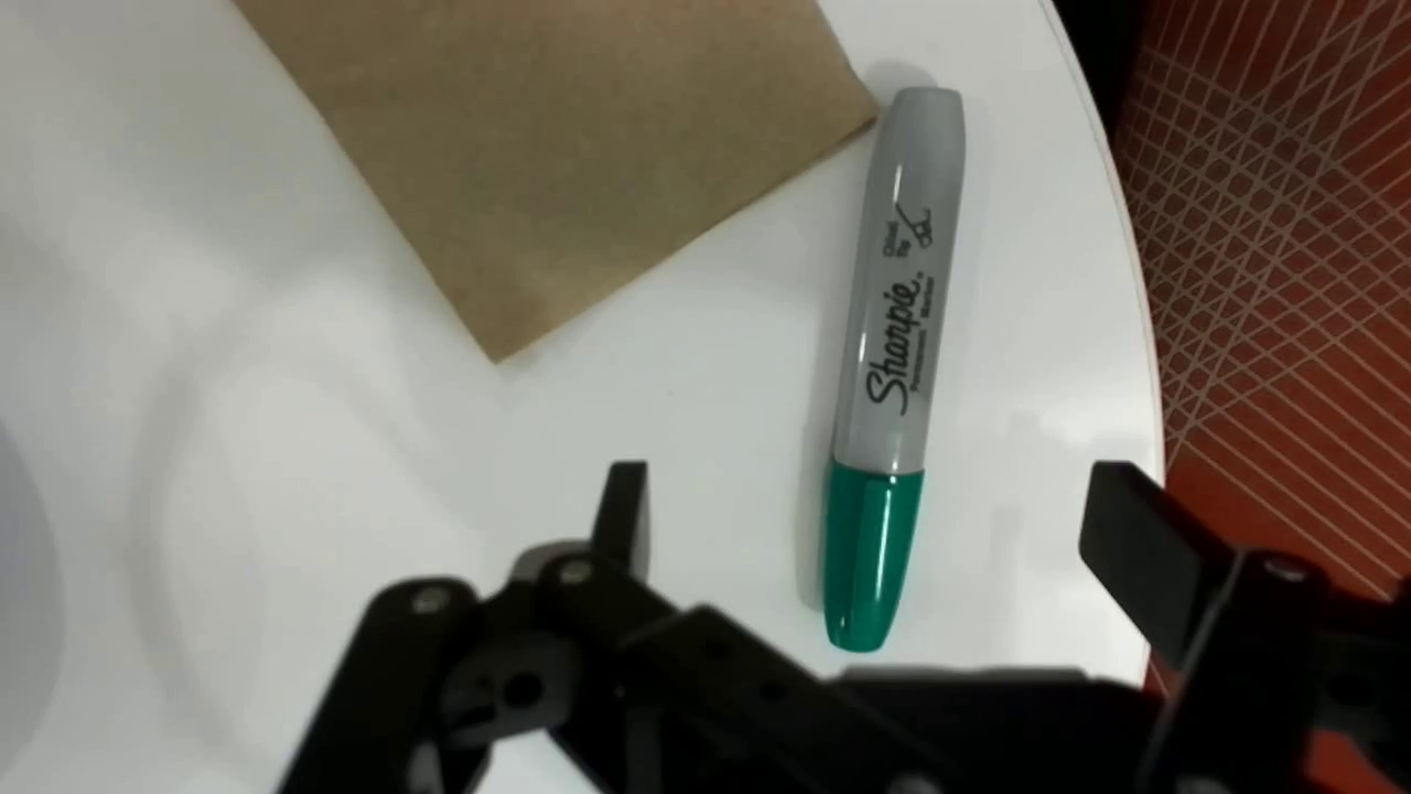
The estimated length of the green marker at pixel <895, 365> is 14.1 cm.
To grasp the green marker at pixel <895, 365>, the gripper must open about 2.2 cm.
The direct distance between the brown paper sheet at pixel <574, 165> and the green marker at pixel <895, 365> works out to 8.8 cm.
